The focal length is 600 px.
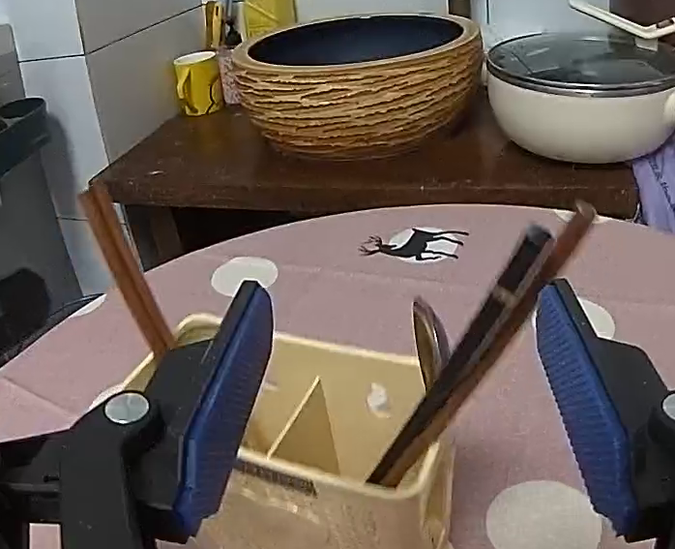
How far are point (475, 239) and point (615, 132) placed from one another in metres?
0.23

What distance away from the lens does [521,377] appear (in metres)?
0.44

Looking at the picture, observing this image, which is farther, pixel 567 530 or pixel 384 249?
pixel 384 249

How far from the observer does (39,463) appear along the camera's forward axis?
0.252ft

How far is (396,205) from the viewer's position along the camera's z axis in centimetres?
74.8

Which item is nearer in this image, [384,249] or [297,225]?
[384,249]

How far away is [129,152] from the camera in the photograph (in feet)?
3.16

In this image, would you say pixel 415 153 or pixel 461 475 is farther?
pixel 415 153

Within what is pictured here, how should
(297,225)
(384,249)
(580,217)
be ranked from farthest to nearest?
(297,225) → (384,249) → (580,217)

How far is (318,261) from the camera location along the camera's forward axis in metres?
0.62

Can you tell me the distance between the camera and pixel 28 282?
156mm

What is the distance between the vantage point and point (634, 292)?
0.50m

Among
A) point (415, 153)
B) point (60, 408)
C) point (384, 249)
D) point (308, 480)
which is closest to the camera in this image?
point (308, 480)

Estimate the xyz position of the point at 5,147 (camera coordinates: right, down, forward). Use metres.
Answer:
(-0.496, -0.158, 0.770)

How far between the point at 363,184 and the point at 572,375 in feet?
2.23

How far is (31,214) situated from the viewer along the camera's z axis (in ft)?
3.17

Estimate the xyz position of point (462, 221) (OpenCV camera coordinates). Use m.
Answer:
(0.139, -0.058, 0.651)

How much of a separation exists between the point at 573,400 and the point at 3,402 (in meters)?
0.52

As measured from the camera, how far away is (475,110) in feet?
3.04

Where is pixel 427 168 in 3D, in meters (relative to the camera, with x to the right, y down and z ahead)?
(0.120, -0.139, 0.772)

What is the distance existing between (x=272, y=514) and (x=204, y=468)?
19.1 cm

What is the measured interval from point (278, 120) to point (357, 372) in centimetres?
58.1

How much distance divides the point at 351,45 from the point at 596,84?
0.49m
